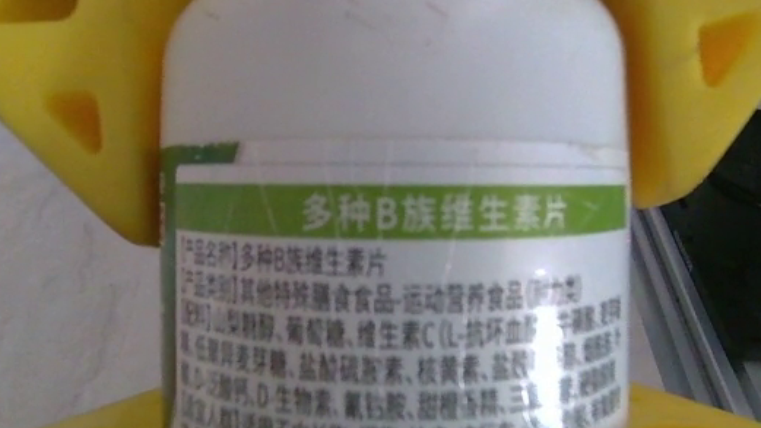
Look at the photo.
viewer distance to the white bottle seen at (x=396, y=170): 4.4 centimeters
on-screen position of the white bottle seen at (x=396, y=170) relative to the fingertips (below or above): above
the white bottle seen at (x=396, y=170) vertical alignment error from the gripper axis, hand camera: up: 5.4 centimeters
